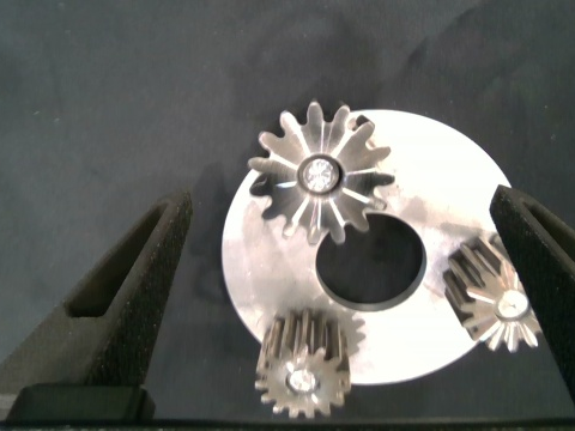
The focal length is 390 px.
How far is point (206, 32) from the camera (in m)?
0.16
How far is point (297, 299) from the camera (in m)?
0.18
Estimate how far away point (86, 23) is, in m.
0.16
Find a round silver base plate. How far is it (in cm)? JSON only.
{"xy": [409, 337], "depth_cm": 18.8}
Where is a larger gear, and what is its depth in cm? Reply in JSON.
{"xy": [320, 178], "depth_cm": 13.5}
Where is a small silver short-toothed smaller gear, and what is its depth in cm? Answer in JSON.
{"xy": [302, 370], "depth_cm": 16.6}
